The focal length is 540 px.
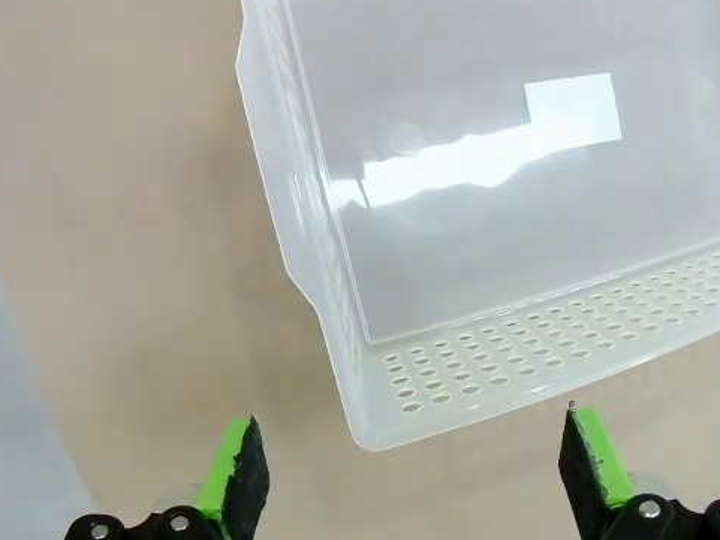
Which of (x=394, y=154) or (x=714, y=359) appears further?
(x=714, y=359)

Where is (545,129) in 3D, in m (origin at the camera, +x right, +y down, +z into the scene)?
(0.091, -0.070, 0.250)

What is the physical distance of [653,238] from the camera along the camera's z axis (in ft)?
0.872

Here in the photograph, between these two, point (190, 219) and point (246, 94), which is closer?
point (246, 94)

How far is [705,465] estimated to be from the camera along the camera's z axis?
11.83 inches

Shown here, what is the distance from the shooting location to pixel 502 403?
19.2cm

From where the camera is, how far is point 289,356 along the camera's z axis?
259 mm

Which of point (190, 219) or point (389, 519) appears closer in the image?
point (190, 219)

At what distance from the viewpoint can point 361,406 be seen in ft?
0.639

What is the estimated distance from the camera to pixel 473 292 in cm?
26.2

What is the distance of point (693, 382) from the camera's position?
0.938ft

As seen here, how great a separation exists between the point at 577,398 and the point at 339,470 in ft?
0.446

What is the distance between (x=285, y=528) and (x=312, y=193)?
183mm

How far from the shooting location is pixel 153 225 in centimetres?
24.3

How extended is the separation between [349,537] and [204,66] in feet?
0.846

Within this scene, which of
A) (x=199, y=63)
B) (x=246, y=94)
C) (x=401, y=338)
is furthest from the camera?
(x=401, y=338)

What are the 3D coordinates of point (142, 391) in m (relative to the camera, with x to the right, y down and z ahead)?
(-0.111, 0.061, 0.256)

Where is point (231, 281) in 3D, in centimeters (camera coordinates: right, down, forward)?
(-6.1, 0.6, 25.1)

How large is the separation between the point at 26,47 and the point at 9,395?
0.186 metres

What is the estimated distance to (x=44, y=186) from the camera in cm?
23.4

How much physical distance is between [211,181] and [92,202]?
0.061 m

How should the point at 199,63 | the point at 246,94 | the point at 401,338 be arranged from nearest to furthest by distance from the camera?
the point at 246,94 < the point at 199,63 < the point at 401,338

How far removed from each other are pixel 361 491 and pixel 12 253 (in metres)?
0.222
